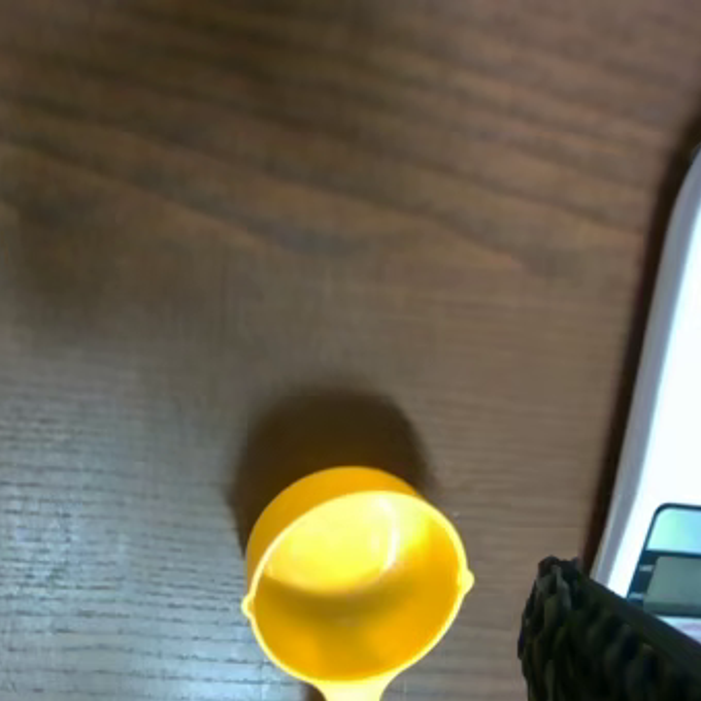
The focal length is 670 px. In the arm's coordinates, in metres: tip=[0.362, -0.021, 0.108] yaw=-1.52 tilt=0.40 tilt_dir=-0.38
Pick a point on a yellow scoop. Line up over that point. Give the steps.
Yellow scoop: pixel (357, 598)
Going straight down, the gripper lands at: (182, 445)
Gap right in the picture ≈ 0.057 m
Gap up in the picture ≈ -0.052 m
Picture right, in the arm's axes = (cos(yaw), sin(yaw)) = (cos(-1.52), sin(-1.52)) = (0.051, -0.999)
Picture up, in the arm's axes = (-sin(yaw), cos(yaw)) = (0.999, 0.051)
Move = gap right * picture right + gap up * picture up = 0.057 * (0.051, -0.999) + (-0.052) * (0.999, 0.051) = (-0.049, -0.060) m
New position = tip + move = (0.362, -0.021) + (-0.049, -0.060) = (0.313, -0.081) m
Length of the move = sqrt((-0.049)^2 + (-0.060)^2) = 0.077 m
Already lined up (within 0.02 m)? 0.077 >= 0.02, so no
